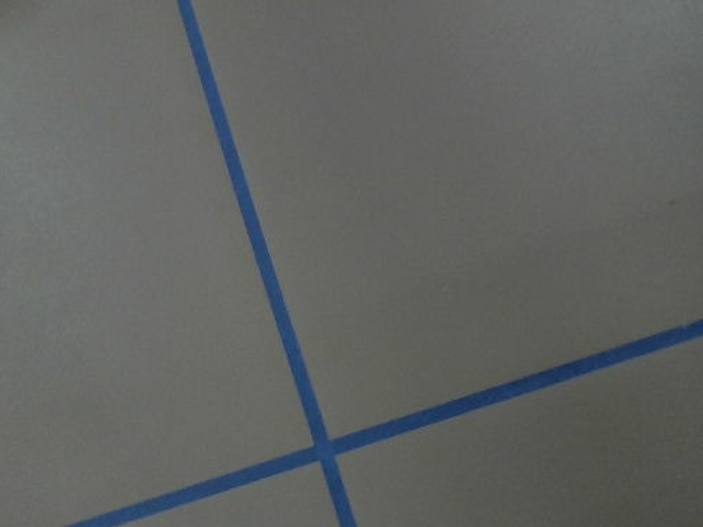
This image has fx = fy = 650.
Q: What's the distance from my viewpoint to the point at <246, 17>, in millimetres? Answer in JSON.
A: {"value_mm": 473}
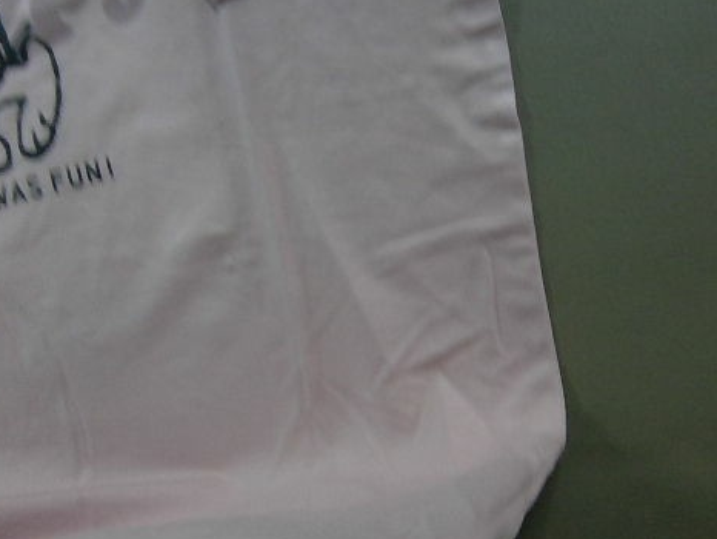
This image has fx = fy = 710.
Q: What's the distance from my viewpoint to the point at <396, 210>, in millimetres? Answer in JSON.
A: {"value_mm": 307}
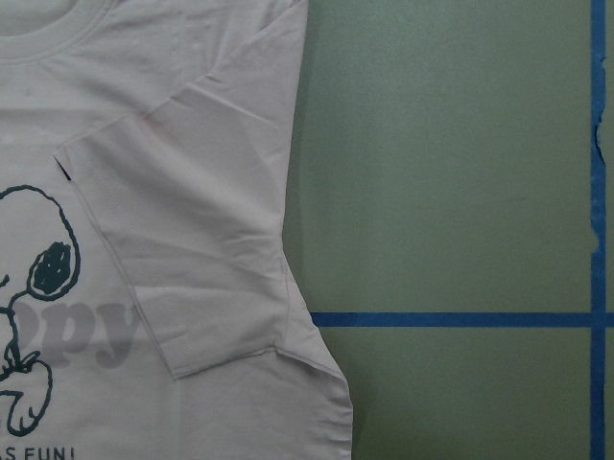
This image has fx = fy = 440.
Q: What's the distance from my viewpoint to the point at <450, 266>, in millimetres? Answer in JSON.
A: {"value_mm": 300}
